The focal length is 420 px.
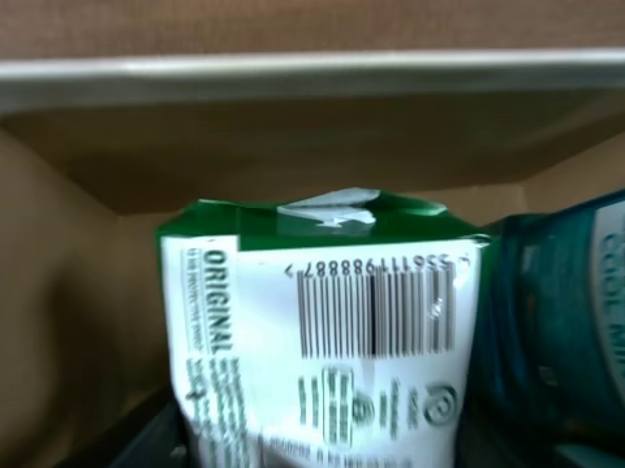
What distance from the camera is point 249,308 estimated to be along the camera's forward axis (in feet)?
0.224

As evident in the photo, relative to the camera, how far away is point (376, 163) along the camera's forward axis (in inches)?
5.79

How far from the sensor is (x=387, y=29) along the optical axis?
20.8cm

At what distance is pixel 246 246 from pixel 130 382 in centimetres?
11.9

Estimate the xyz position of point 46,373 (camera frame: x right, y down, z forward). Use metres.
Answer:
(-0.066, 0.035, 0.105)

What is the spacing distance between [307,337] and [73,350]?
0.085m

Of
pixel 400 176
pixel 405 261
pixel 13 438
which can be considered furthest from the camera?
pixel 400 176

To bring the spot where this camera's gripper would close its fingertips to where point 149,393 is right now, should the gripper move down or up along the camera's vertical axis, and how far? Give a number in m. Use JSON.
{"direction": "down", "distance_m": 0.025}

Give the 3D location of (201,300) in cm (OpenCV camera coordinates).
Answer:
(-1.8, 1.1, 6.8)

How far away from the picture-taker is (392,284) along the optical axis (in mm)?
67

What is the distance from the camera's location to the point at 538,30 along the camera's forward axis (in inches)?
8.68

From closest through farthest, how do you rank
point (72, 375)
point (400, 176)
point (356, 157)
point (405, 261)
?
point (405, 261) < point (72, 375) < point (356, 157) < point (400, 176)

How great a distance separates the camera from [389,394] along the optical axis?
70 mm

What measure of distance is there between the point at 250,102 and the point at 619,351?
0.108 m

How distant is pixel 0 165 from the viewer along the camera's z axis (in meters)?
0.091

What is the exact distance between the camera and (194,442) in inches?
2.88

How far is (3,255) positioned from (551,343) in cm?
14.5

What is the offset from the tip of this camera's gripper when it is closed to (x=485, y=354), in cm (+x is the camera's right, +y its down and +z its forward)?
(6.1, 1.0, 5.6)

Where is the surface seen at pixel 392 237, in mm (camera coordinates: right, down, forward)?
(13, 1, 69)

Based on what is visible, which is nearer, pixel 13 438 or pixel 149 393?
pixel 13 438

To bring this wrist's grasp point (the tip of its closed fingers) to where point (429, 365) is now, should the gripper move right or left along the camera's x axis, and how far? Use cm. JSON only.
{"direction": "right", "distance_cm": 1.8}

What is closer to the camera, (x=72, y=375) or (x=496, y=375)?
(x=72, y=375)

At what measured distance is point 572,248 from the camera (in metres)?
0.118

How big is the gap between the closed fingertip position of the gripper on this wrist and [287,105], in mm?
65

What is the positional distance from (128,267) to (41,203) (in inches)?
2.30

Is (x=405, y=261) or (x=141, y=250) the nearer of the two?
(x=405, y=261)

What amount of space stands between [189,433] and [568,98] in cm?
12.1
